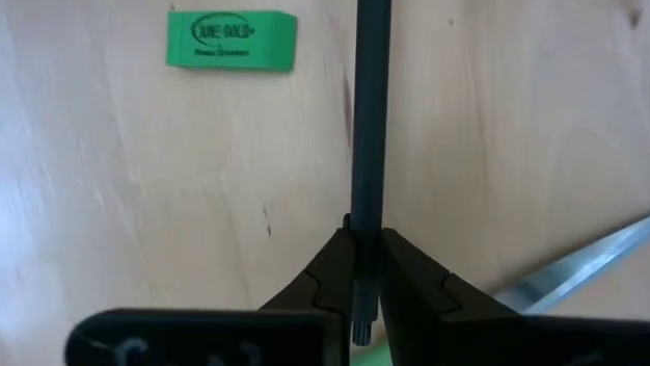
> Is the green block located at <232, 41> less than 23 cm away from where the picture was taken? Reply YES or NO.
YES
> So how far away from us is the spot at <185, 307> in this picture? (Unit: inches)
5.4 in
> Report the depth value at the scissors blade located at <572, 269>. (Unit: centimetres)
10.6 cm
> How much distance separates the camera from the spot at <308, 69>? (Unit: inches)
4.8 in
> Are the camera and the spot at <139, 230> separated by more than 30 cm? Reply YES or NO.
NO
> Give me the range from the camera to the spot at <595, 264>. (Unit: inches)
4.1 in
